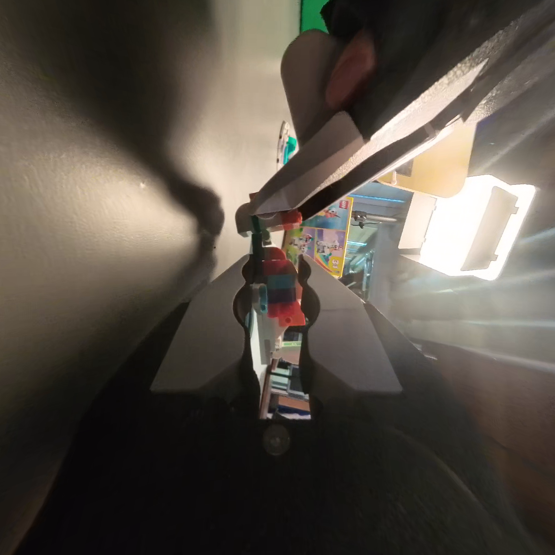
Which one is closer up, the spot at (342, 393) or the spot at (508, 243)?
Answer: Going with the spot at (342, 393).
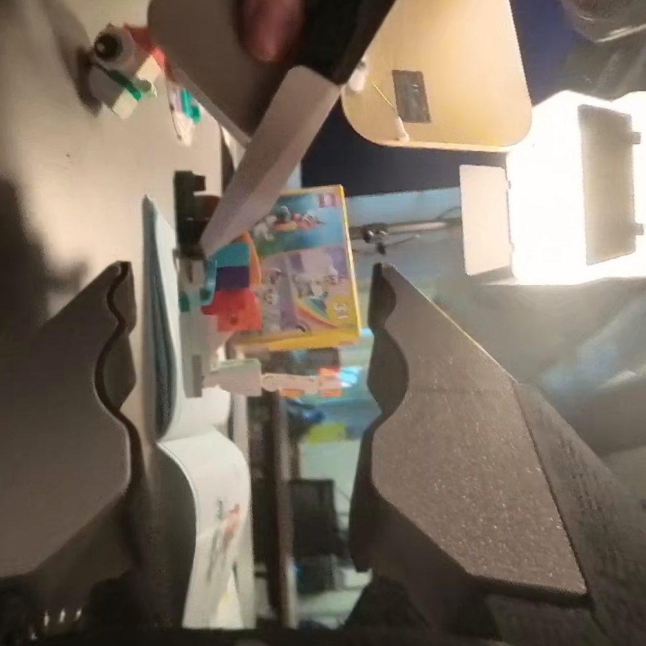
Which one is closer up, the spot at (16, 375) or the spot at (642, 49)?
Answer: Going with the spot at (16, 375).
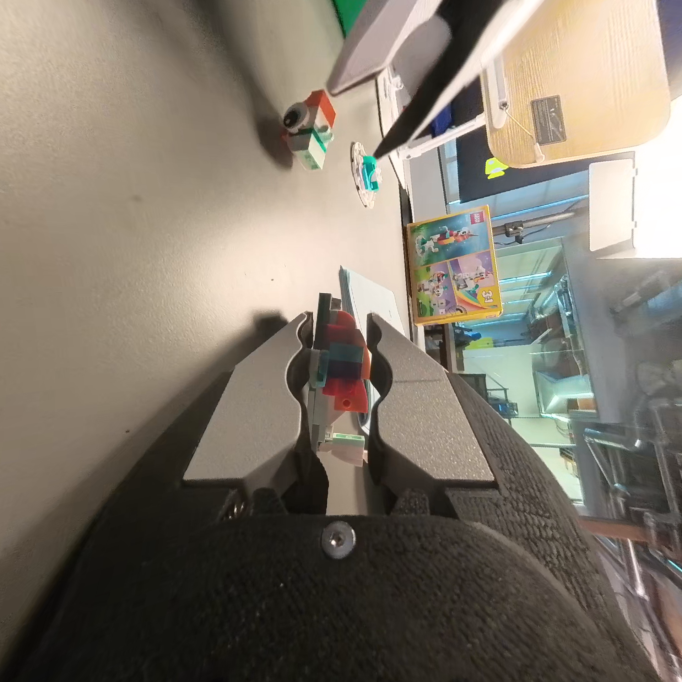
Which one is closer up, the spot at (274, 657) or the spot at (680, 462)?
Answer: Going with the spot at (274, 657).
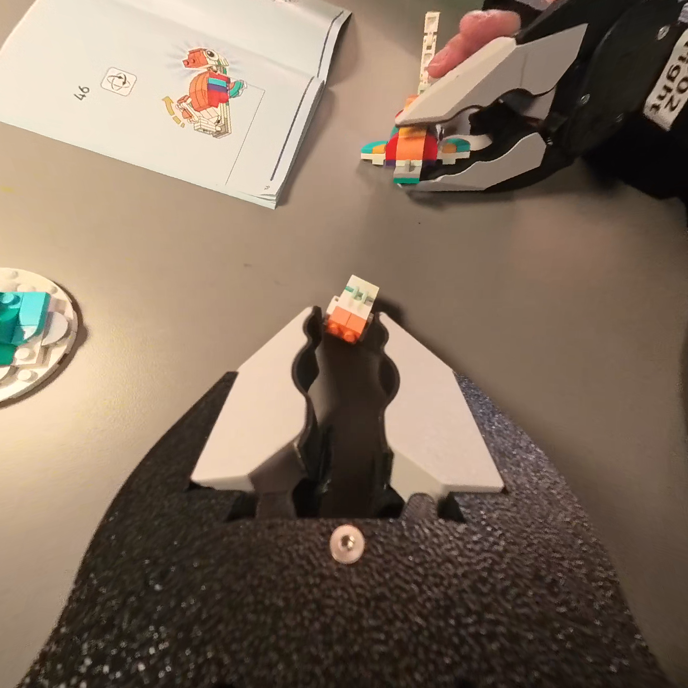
Which one is closer up, the spot at (485, 289) or the spot at (148, 302)?
Answer: Going with the spot at (148, 302).
